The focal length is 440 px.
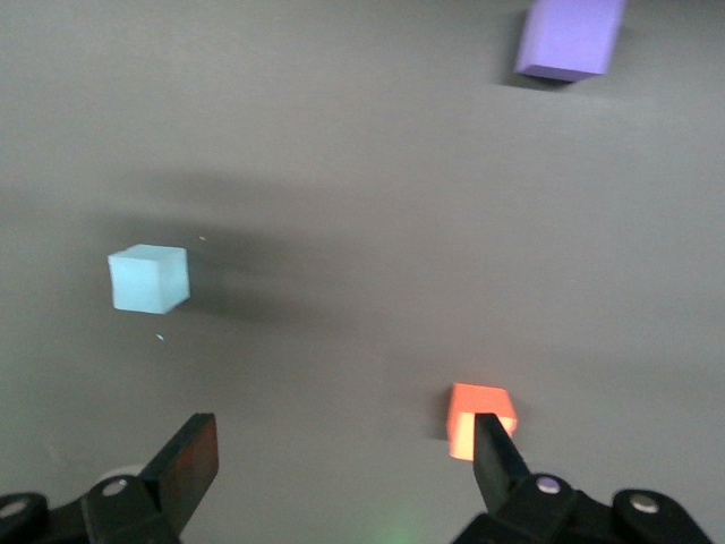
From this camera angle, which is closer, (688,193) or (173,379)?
(688,193)

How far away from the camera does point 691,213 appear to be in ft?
1.503

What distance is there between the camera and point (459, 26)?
1.401 feet

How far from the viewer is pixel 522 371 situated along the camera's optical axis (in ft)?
1.735

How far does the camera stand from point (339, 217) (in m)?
0.495

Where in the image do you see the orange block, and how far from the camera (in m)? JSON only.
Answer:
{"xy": [478, 397], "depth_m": 0.517}

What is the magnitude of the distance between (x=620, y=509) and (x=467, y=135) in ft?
1.354

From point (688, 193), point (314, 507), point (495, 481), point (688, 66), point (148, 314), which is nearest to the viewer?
point (495, 481)

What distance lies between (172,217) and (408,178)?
27.8 cm

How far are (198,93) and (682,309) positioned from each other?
0.586 m

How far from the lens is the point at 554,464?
563mm

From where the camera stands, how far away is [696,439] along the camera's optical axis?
1.753ft

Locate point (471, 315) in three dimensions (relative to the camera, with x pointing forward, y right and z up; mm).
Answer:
(514, 124, -49)

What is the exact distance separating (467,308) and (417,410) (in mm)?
151

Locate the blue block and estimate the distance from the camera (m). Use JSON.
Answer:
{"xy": [148, 278], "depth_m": 0.477}

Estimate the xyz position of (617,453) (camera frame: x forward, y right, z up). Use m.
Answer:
(0.551, 0.320, -0.229)

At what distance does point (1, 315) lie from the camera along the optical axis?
0.577 meters

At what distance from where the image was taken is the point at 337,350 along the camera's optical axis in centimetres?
54.4

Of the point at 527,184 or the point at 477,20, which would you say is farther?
the point at 527,184
